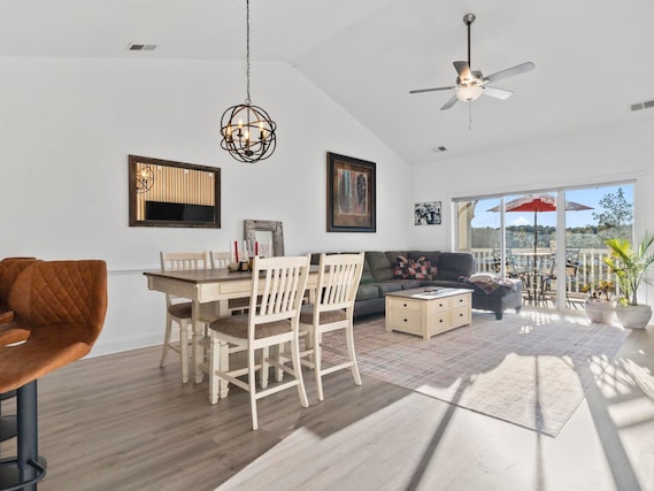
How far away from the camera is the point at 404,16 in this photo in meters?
4.13

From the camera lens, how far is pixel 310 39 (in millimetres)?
4572

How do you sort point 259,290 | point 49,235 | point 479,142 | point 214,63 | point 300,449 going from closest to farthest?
point 300,449, point 259,290, point 49,235, point 214,63, point 479,142

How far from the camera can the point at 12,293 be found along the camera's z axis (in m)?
1.62

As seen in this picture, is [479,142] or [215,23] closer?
[215,23]

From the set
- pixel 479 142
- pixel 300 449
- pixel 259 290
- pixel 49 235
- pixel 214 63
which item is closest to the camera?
pixel 300 449

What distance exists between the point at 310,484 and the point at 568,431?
1.51m

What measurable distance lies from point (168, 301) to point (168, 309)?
83 millimetres

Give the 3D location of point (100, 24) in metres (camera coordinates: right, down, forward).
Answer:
(-1.86, -1.82, 3.18)

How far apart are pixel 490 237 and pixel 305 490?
5.78 metres

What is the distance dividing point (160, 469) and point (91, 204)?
2813 millimetres

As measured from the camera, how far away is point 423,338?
13.7ft

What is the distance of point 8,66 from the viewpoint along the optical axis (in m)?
3.33

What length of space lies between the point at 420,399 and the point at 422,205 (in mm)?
5159

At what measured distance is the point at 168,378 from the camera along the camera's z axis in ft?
10.1

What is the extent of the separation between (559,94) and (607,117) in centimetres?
85

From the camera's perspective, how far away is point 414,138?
647cm

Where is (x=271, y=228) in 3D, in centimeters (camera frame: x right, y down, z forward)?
(-74, -23, 512)

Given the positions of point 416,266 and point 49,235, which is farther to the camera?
point 416,266

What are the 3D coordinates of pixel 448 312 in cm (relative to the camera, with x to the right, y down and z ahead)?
(146, 80, 453)

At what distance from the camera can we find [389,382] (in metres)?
2.94

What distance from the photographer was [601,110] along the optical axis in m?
4.81

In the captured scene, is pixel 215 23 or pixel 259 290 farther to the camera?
pixel 215 23
